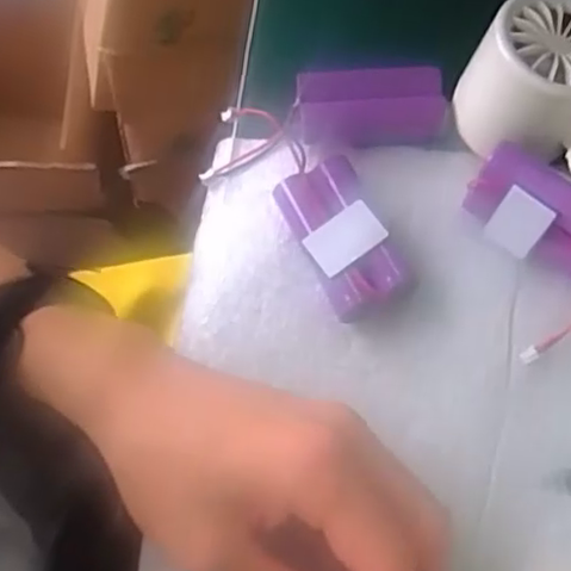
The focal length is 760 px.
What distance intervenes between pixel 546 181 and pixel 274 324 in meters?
0.124

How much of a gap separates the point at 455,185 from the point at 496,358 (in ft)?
0.262

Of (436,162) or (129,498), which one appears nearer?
(129,498)

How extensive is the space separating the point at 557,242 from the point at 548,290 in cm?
2.0

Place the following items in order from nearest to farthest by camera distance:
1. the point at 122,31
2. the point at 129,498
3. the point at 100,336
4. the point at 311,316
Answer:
1. the point at 129,498
2. the point at 100,336
3. the point at 311,316
4. the point at 122,31

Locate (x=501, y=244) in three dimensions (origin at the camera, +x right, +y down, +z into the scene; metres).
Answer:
(0.090, -0.017, 0.309)

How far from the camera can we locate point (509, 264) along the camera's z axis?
1.009ft

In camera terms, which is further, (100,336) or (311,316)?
(311,316)

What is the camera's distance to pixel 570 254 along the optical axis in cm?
29.6

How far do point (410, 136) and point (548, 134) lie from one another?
6.2cm

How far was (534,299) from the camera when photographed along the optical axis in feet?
0.989

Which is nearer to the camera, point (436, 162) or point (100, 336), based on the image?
point (100, 336)

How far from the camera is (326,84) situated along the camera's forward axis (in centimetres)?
34.2

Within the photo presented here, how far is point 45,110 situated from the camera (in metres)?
1.043

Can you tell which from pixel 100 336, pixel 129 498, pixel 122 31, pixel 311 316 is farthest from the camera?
pixel 122 31

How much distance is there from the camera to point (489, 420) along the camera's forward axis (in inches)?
11.64

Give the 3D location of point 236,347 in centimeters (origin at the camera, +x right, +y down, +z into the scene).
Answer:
(-2.0, 2.6, 31.5)

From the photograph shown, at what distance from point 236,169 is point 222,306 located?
67mm

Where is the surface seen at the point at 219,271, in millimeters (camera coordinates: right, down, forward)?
(-27, -6, 329)

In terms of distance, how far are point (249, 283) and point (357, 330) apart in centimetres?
5.1

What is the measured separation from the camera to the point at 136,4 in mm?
632

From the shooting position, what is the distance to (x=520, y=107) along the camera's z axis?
300mm

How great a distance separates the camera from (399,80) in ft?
1.116
